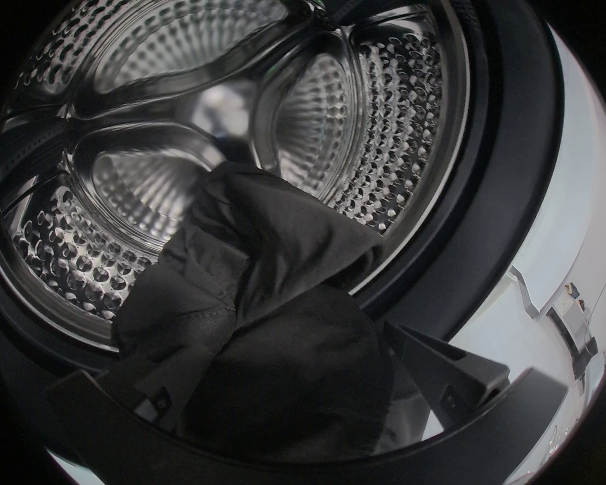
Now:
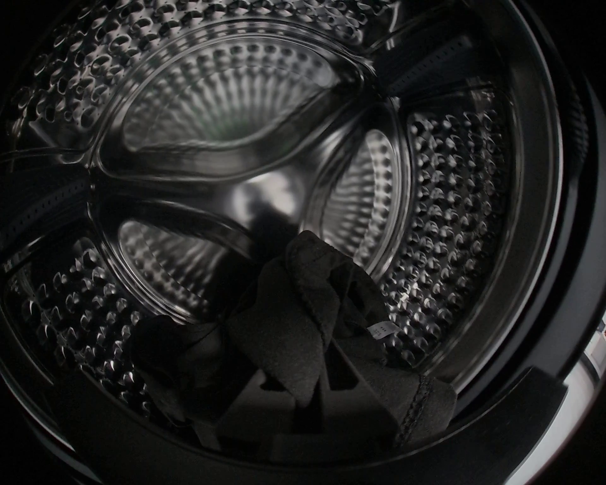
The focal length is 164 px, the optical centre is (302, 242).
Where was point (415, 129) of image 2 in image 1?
[363, 52]
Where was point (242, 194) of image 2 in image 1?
[197, 103]
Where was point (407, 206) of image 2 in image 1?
[360, 122]
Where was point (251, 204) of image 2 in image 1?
[207, 112]
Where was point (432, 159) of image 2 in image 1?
[380, 77]
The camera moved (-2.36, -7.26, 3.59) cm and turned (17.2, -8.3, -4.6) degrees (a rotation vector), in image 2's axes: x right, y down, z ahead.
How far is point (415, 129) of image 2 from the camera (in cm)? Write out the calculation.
Same point in image 1: (363, 52)
Lens distortion: too large to triangulate
Estimated depth: about 19.7 cm
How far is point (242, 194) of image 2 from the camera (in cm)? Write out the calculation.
Same point in image 1: (197, 103)
Lens distortion: too large to triangulate
Estimated depth: about 16.5 cm
